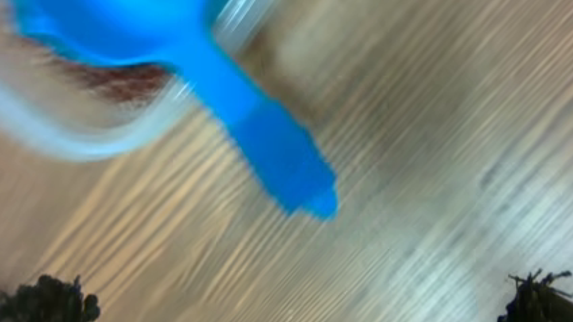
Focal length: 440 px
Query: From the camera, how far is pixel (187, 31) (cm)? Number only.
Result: 16.3
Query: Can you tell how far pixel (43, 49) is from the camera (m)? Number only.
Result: 0.214
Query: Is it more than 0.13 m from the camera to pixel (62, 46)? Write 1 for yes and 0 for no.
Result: 1
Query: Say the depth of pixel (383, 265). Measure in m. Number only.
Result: 0.267
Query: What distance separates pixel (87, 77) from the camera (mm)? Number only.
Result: 211
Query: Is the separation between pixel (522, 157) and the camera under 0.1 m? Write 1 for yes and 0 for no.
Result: 0
